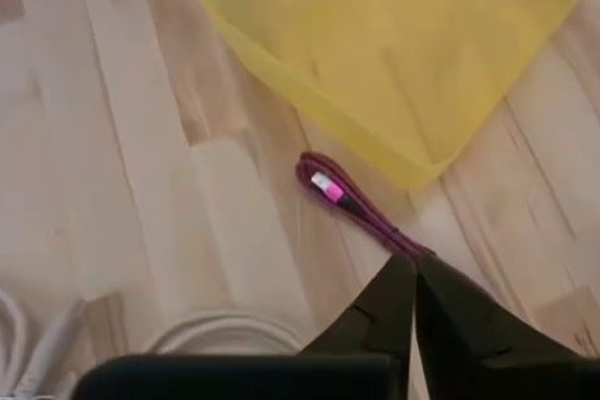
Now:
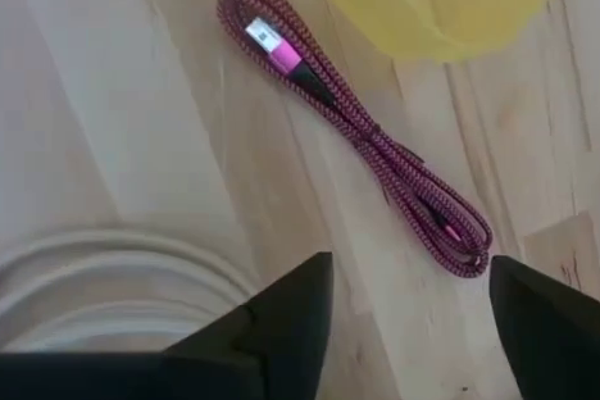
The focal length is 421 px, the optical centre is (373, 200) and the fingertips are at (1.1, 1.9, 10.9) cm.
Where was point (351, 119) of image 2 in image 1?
[378, 225]
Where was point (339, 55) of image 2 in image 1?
[369, 189]
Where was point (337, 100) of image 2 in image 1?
[368, 215]
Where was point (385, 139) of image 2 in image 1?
[401, 236]
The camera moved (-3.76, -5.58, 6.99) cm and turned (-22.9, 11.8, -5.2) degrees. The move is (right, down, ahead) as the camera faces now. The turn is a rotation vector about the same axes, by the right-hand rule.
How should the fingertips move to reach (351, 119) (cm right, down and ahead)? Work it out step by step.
In image 1: (378, 225)
Lens distortion: small
With the camera's turn undone = (378, 225) rotated by (22.9, -11.8, 5.2) degrees = (292, 45)
Parallax in y = 45 - 119 = -74 px
Pixels from centre = 45 - 200 = -155 px
Depth = (focal length · move down - pixels from centre · move ahead) / parallax = (421 · (-5.58) - (-155) · 6.99) / (-74) = (-2349.18 - (-1083.45)) / (-74) = -1265.73 / (-74) = 17.1 cm
Right of the camera = (x - centre x) · depth / focal length = (351 - 373) · 17.1 / 421 = -0.9 cm
Down from the camera = (y - centre y) · depth / focal length = (119 - 200) · 17.1 / 421 = -3.3 cm
From the fingertips = (right, down, depth) - fingertips = (-0.9, -3.3, 17.1) - (1.1, 1.9, 10.9) = (-2.0, -5.2, 6.2) cm
Between the fingers? no
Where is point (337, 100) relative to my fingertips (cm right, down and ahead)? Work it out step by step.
In image 1: (368, 215)
Lens distortion: small
With the camera's turn undone = (368, 215) rotated by (22.9, -11.8, 5.2) degrees = (282, 32)
Parallax in y = 32 - 100 = -68 px
Pixels from centre = 32 - 200 = -168 px
Depth = (focal length · move down - pixels from centre · move ahead) / parallax = (421 · (-5.58) - (-168) · 6.99) / (-68) = (-2349.18 - (-1174.32)) / (-68) = -1174.86 / (-68) = 17.3 cm
Right of the camera = (x - centre x) · depth / focal length = (337 - 373) · 17.3 / 421 = -1.5 cm
Down from the camera = (y - centre y) · depth / focal length = (100 - 200) · 17.3 / 421 = -4.1 cm
From the fingertips = (right, down, depth) - fingertips = (-1.5, -4.1, 17.3) - (1.1, 1.9, 10.9) = (-2.6, -6.0, 6.4) cm
Between the fingers? no
